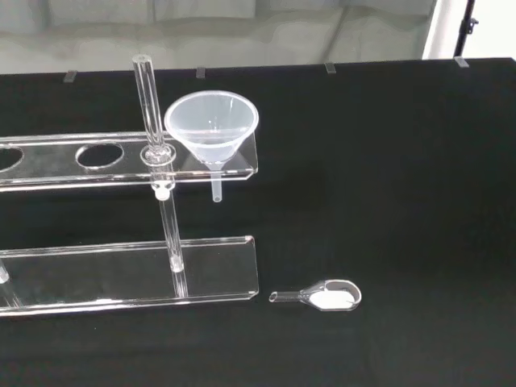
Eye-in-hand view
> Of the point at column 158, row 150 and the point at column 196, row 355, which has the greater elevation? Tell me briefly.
It's the point at column 158, row 150.
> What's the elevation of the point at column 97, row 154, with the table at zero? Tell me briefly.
It's 0.171m up.
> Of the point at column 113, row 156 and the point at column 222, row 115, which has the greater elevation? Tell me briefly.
It's the point at column 222, row 115.
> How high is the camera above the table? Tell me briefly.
The camera is at 0.480m.
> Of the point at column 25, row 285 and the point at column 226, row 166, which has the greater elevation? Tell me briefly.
The point at column 226, row 166 is higher.
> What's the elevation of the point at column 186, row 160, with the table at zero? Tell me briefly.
Its height is 0.185m.
